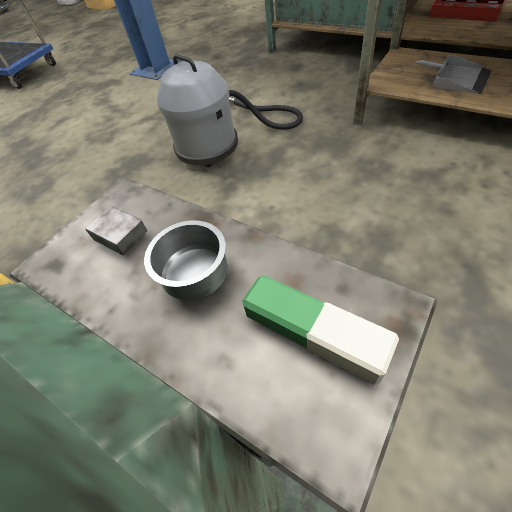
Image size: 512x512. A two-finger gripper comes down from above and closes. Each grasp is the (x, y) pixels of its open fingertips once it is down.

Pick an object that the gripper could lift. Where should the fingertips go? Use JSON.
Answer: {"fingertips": [[298, 359], [328, 301]]}

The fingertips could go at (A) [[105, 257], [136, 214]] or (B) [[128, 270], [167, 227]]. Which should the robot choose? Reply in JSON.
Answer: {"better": "A", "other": "misses"}

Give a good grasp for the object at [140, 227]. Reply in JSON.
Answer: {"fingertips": [[97, 253], [138, 214]]}

